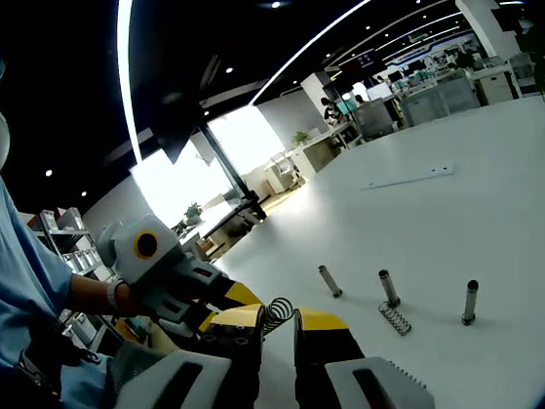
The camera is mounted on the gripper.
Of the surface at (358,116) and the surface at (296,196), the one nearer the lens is the surface at (296,196).
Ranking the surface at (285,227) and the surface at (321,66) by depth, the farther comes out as the surface at (321,66).
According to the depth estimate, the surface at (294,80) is 5.10 metres from the camera.
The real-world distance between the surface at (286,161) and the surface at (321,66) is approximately 2.85 metres.
